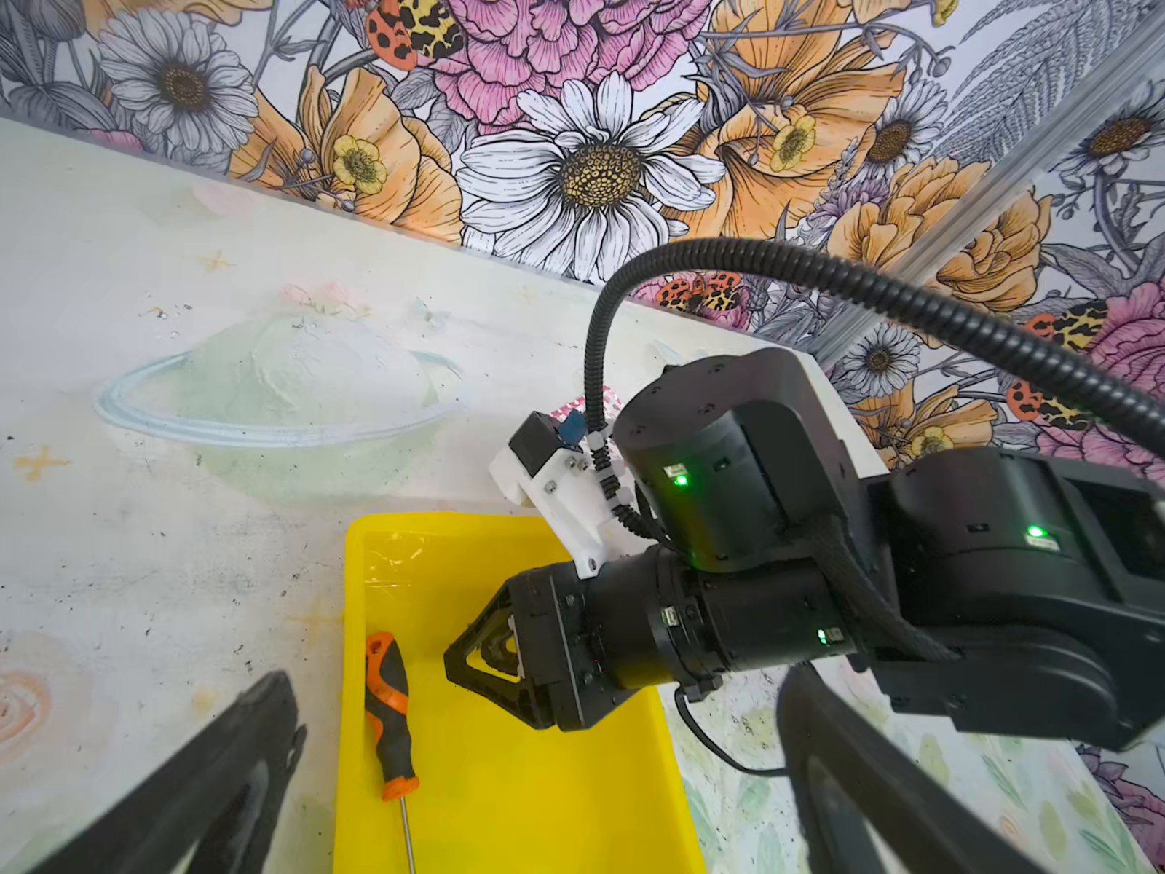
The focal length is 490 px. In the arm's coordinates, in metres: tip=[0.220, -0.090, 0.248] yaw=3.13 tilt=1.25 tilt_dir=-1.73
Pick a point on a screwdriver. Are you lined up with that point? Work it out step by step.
Screwdriver: pixel (384, 696)
Going straight down, the gripper lands at: (350, 841)
Offset right in the picture ≈ -0.001 m
Offset up in the picture ≈ 0.056 m
Picture right, in the arm's axes = (cos(yaw), sin(yaw)) = (cos(3.13), sin(3.13)) = (-1.000, 0.012)
Picture up, in the arm's axes = (-sin(yaw), cos(yaw)) = (-0.012, -1.000)
Move = offset right · picture right + offset up · picture up = -0.001 · (-1.000, 0.012) + 0.056 · (-0.012, -1.000) = (0.000, -0.056) m
Target = tip + move = (0.220, -0.090) + (0.000, -0.056) = (0.220, -0.146) m
Distance to move = √(0.000² + (-0.056)²) = 0.056 m
Lined up (within 0.02 m)? 0.056 ≥ 0.02, so no
